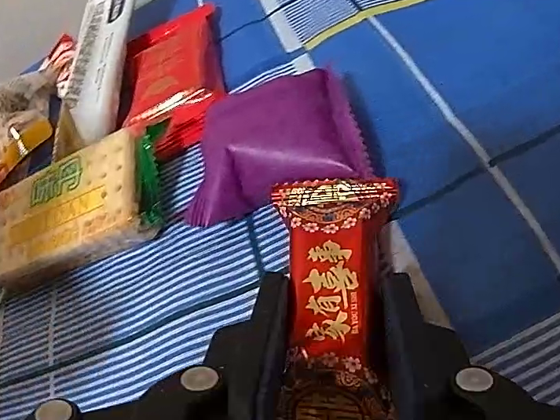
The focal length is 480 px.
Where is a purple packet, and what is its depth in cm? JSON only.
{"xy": [286, 130], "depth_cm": 15.2}
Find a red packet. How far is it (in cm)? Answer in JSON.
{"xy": [334, 396], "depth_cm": 10.1}
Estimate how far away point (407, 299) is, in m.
0.105
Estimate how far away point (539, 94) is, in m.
0.158
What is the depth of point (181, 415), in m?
0.068
